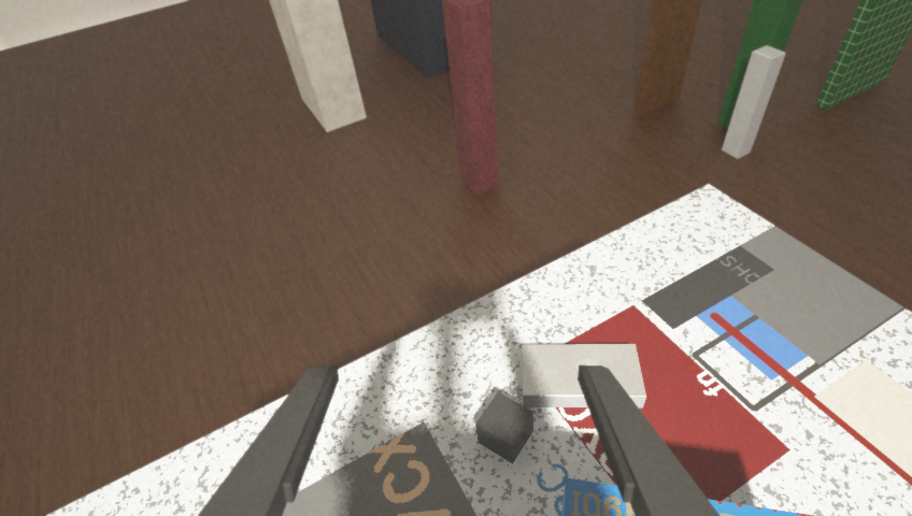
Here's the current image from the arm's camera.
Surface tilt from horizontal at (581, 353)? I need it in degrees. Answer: 1 degree
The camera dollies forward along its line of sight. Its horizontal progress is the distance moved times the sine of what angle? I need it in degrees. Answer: 45 degrees
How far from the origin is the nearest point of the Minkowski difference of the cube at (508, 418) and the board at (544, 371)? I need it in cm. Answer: 1.0 cm
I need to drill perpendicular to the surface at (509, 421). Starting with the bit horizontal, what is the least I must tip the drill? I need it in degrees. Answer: 90 degrees
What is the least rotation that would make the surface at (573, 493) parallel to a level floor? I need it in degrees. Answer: 0 degrees
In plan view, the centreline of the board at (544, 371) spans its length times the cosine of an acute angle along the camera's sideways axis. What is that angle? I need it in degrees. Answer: 4 degrees
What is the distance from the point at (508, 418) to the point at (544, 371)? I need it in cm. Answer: 4.3 cm
